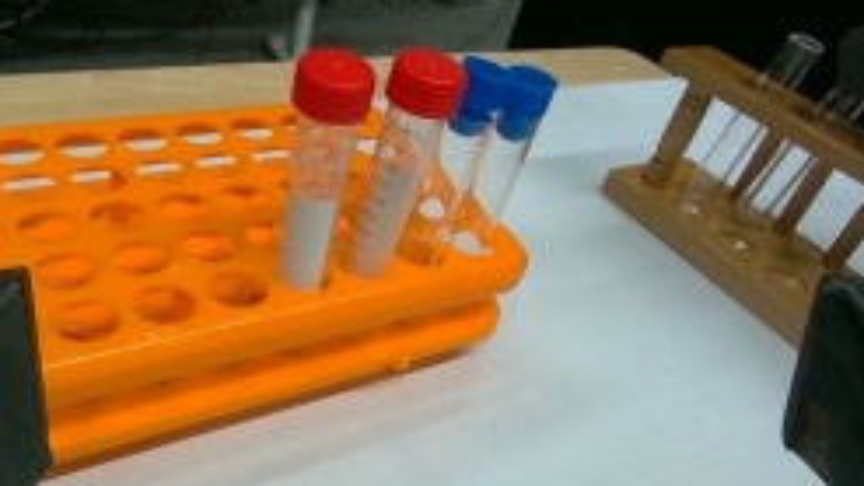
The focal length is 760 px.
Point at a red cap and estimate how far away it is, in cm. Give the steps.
Pixel: (330, 85)
Opposite edges: (294, 76), (372, 95)
Size in pixels = sqrt((372 - 294)^2 + (95 - 76)^2) = 80 px
Actual size: about 2.0 cm
Distance = focal length * actual size / size in pixels = 760 * 2.0 / 80 = 19.0 cm
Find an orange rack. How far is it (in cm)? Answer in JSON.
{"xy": [134, 204], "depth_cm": 25.3}
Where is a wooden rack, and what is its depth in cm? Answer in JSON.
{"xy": [753, 253], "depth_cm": 37.4}
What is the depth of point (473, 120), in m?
0.224
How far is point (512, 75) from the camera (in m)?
0.230
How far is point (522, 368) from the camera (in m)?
0.297
